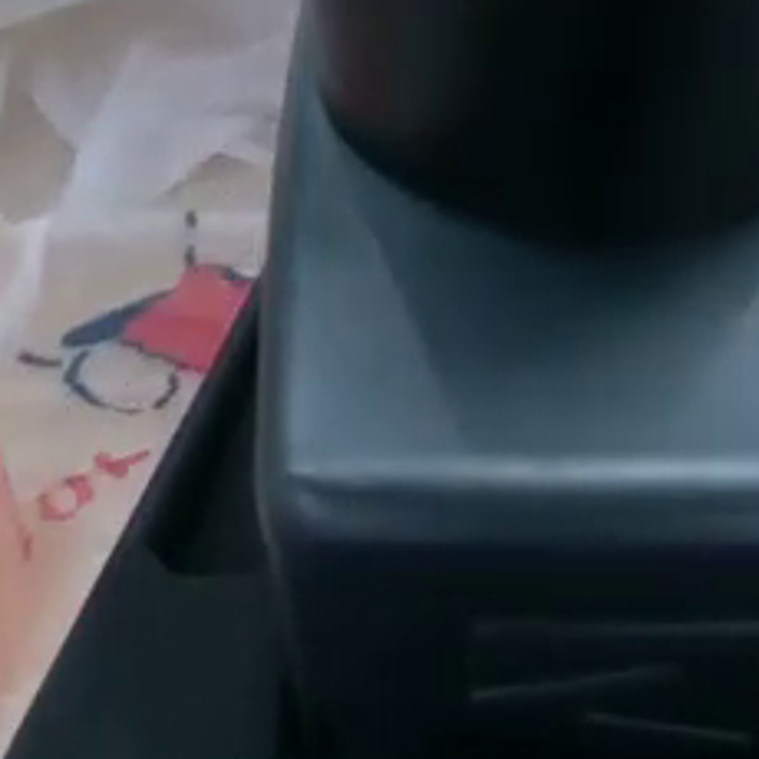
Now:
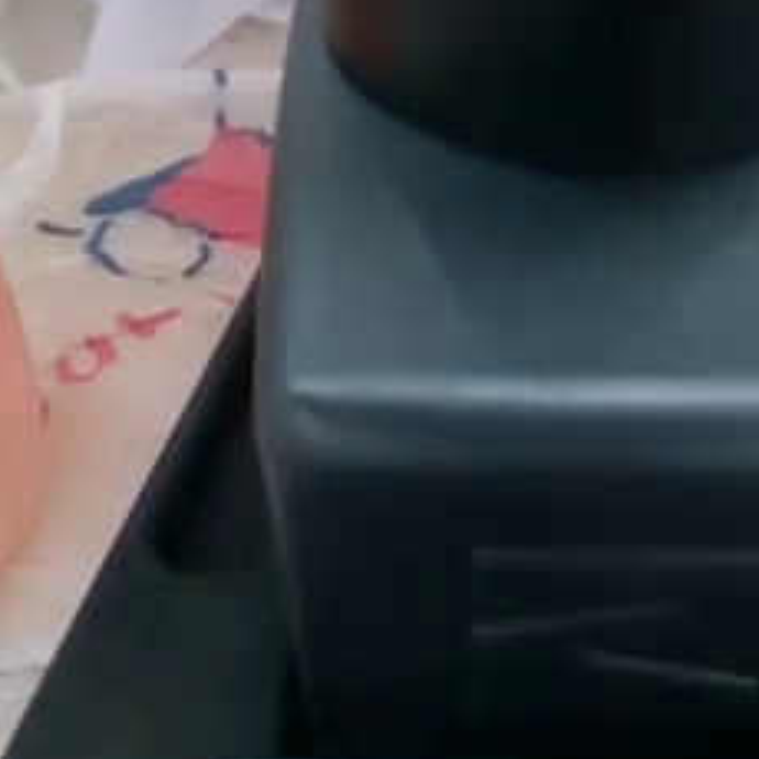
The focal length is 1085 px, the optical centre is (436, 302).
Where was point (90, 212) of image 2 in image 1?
[68, 343]
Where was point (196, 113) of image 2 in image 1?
[167, 252]
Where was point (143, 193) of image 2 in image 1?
[118, 324]
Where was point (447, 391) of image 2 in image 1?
moved
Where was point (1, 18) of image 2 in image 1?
out of view
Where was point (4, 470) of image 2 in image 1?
out of view
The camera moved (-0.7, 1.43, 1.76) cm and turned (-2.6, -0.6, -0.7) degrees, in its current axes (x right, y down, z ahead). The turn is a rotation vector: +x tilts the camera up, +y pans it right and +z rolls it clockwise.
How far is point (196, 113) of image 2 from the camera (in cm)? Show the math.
In image 1: (167, 252)
Lens distortion: small
Corrected for the turn = (167, 252) rotated by (2.6, 0.6, 0.7) degrees = (179, 199)
Shift in y = 199 - 113 = 86 px
Pixels from centre = 199 - 302 = -103 px
Depth = (focal length * move down - pixels from centre * move ahead) / shift = (1085 * 1.43 - (-103) * 1.76) / 86 = (1551.55 - (-181.28)) / 86 = 1732.83 / 86 = 20.1 cm
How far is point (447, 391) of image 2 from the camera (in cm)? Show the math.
In image 1: it moved, so can't triangulate
Depth by eye ≈ 5.2 cm
